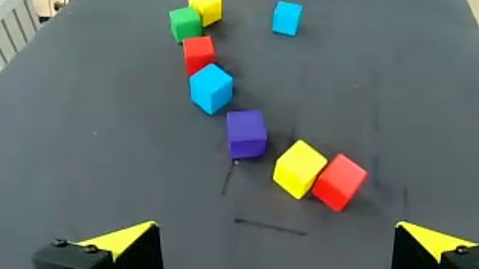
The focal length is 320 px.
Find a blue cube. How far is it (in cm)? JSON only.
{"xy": [209, 83], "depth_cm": 29.0}
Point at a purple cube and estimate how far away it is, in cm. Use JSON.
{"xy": [246, 124], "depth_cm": 26.7}
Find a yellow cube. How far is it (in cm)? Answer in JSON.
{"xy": [301, 164], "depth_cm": 25.0}
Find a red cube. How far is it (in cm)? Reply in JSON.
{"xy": [334, 187], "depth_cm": 24.3}
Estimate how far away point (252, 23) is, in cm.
40.5
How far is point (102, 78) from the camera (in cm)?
31.4
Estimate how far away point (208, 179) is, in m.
0.26
